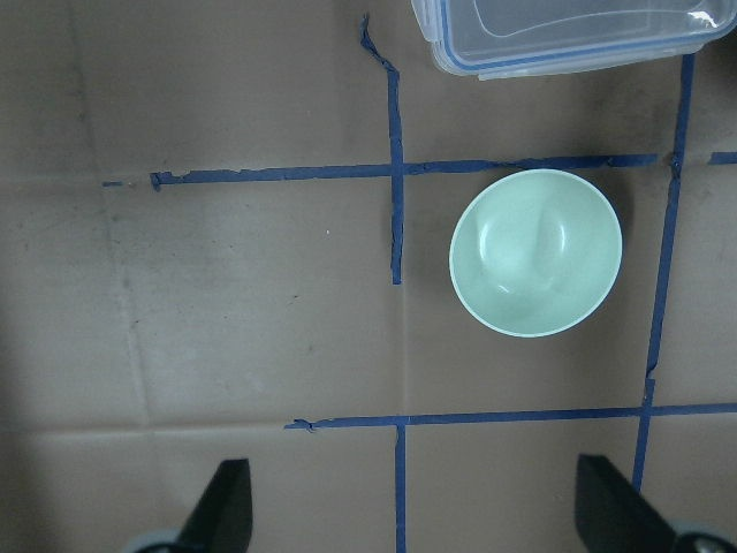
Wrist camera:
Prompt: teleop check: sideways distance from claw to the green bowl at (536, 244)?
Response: Right by 128 mm.

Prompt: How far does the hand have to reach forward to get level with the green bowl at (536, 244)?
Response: 306 mm.

